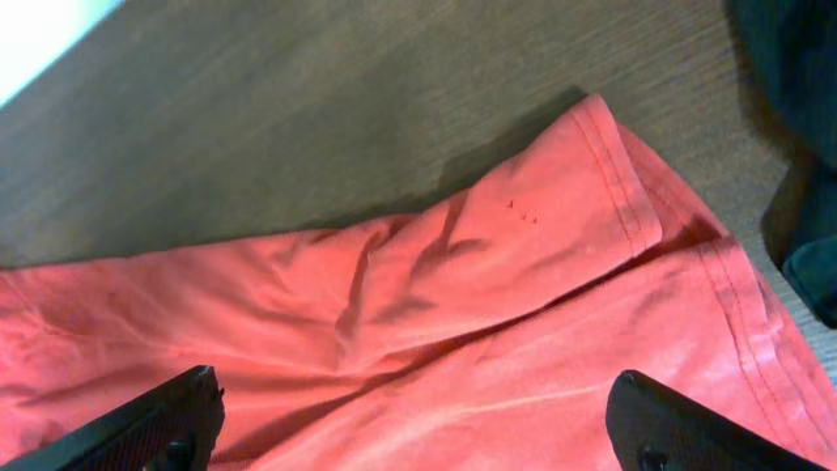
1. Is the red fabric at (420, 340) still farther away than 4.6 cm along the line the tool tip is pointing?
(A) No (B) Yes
(B)
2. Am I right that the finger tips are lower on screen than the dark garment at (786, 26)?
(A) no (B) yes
(B)
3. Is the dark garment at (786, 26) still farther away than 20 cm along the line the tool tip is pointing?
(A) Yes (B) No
(B)
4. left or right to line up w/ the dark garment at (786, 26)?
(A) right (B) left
(A)
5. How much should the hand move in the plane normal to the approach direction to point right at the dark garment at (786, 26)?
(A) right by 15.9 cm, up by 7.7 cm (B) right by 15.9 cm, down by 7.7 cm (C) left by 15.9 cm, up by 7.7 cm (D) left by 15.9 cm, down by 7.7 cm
(A)
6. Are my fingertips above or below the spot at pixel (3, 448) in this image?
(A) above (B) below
(A)
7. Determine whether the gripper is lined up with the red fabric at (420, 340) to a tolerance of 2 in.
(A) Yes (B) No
(B)
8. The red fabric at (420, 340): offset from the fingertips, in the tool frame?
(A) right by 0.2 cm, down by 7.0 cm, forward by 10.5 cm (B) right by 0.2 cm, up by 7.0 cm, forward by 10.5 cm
(A)
